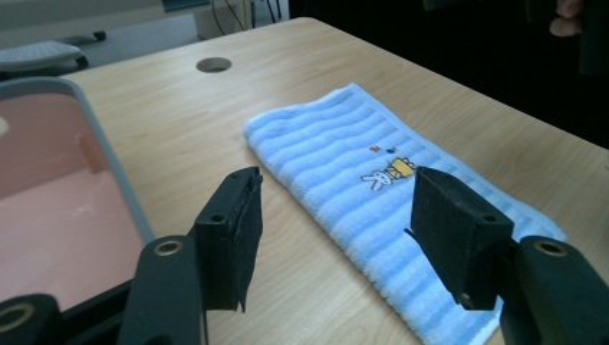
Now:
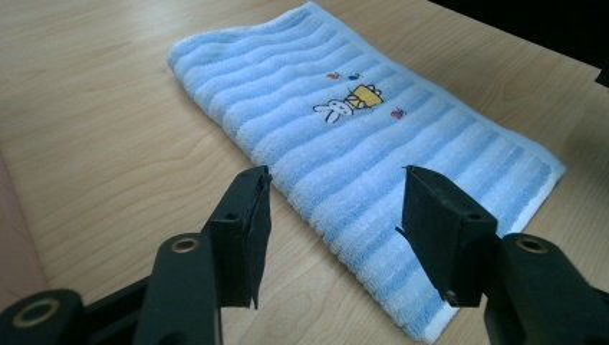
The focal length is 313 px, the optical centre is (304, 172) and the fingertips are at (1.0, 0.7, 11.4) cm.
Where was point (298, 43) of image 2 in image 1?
[344, 119]
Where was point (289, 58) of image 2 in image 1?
[339, 132]
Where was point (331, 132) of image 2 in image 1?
[376, 199]
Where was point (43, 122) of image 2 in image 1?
[151, 179]
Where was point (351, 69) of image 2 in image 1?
[388, 143]
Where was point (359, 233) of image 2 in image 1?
[403, 282]
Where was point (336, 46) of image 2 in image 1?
[375, 123]
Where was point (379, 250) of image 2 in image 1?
[419, 296]
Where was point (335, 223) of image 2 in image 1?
[384, 273]
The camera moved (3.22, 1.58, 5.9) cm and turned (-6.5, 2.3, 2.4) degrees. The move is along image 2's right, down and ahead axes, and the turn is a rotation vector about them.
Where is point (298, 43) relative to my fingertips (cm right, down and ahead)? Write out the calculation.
Match in image 1: (344, 119)
Lens distortion: small
Corrected for the turn = (344, 119) rotated by (6.5, -2.3, -2.4) degrees = (329, 80)
Shift in y = 80 − 43 = 37 px
Pixels from centre = 80 − 172 = -92 px
Depth = (focal length × move down − pixels from centre × move ahead) / shift = (313 × 1.58 − (-92) × 5.9) / 37 = (494.54 − (-542.8)) / 37 = 1037.34 / 37 = 28.0 cm
Right of the camera = (x − centre x) × depth / focal length = (298 − 304) × 28.0 / 313 = -0.5 cm
Down from the camera = (y − centre y) × depth / focal length = (43 − 172) × 28.0 / 313 = -11.5 cm
From the fingertips = (right, down, depth) − fingertips = (-0.5, -11.5, 28.0) − (1.0, 0.7, 11.4) = (-1.5, -12.2, 16.6) cm
Would closing now pinch that exact spot? no
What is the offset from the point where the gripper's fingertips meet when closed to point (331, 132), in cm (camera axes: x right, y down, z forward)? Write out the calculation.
Match in image 1: (376, 199)
Lens distortion: small
Corrected for the turn = (376, 199) rotated by (6.5, -2.3, -2.4) degrees = (363, 161)
Shift in x = 363 − 331 = 32 px
Pixels from centre = 363 − 304 = 59 px
Depth = (focal length × move right − pixels from centre × move ahead) / shift = (313 × 3.22 − 59 × 5.9) / 32 = (1007.86 − 348.1) / 32 = 659.76 / 32 = 20.6 cm
Right of the camera = (x − centre x) × depth / focal length = (331 − 304) × 20.6 / 313 = 1.8 cm
Down from the camera = (y − centre y) × depth / focal length = (132 − 172) × 20.6 / 313 = -2.6 cm
From the fingertips = (right, down, depth) − fingertips = (1.8, -2.6, 20.6) − (1.0, 0.7, 11.4) = (0.8, -3.3, 9.2) cm
Would closing now pinch that exact spot? no
